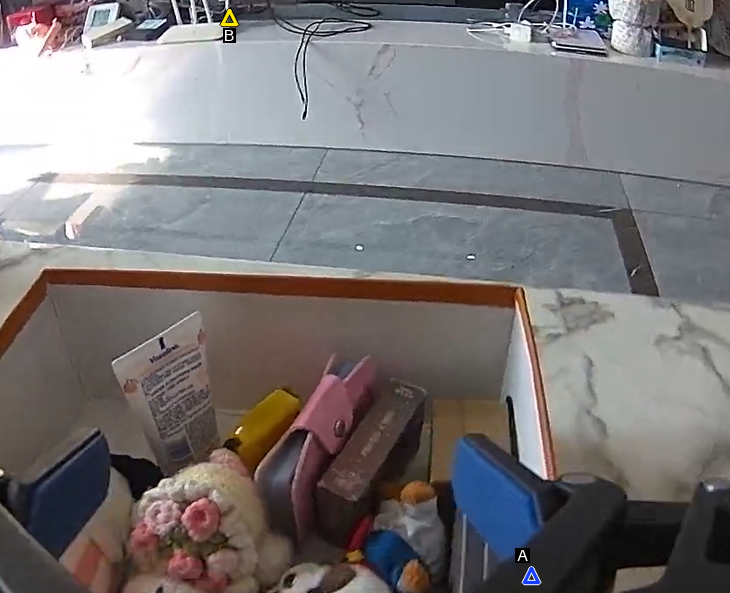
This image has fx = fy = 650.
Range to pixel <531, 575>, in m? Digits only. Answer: 0.07
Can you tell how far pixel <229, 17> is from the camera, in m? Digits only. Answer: 1.78
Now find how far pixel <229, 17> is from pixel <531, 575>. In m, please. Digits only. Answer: 1.96
